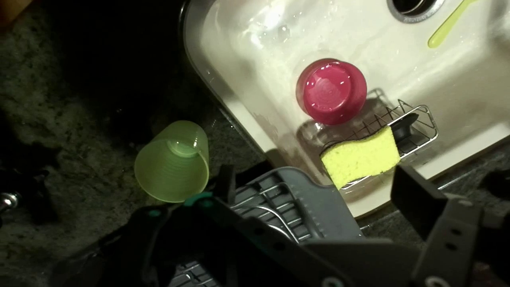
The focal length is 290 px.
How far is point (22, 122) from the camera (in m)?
0.36
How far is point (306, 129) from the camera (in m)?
0.60
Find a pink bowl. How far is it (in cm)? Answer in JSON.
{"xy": [331, 92], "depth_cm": 57.8}
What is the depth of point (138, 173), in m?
0.30
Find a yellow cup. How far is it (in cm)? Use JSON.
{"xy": [175, 167], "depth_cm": 31.2}
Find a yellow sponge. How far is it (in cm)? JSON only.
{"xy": [360, 157], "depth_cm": 46.1}
